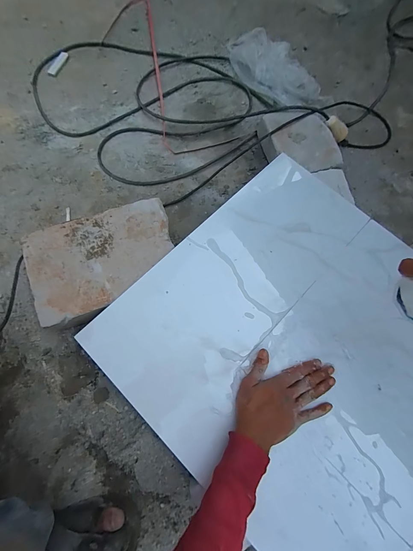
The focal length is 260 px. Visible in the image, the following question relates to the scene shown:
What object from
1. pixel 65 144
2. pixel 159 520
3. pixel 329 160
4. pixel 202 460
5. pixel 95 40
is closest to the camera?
pixel 202 460

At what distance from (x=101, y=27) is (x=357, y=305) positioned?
3.653ft

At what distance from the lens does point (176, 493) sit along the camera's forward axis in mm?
450

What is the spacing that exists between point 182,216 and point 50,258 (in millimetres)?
306

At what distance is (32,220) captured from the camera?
0.608m

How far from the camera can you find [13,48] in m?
0.761

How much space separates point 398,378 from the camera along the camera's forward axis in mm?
456

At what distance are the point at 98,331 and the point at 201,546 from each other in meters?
0.328

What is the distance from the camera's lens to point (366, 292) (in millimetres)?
503

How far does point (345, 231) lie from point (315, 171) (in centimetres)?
16.6

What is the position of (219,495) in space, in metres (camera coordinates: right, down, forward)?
(0.017, 0.273, 0.318)

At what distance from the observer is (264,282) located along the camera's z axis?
1.658ft

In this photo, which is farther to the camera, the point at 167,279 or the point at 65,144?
the point at 65,144

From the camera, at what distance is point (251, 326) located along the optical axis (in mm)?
474

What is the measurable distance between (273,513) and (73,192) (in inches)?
29.96

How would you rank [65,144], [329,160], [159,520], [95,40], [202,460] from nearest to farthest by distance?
1. [202,460]
2. [159,520]
3. [329,160]
4. [65,144]
5. [95,40]

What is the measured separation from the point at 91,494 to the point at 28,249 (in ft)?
1.515

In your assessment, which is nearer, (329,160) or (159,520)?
(159,520)

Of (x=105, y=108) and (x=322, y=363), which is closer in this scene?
(x=322, y=363)

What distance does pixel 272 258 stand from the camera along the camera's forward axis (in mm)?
521

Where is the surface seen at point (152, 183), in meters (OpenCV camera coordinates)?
(-0.140, -0.240, 0.665)

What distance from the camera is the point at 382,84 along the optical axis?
77.2cm

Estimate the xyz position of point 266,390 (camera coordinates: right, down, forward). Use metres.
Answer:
(0.096, 0.185, 0.410)
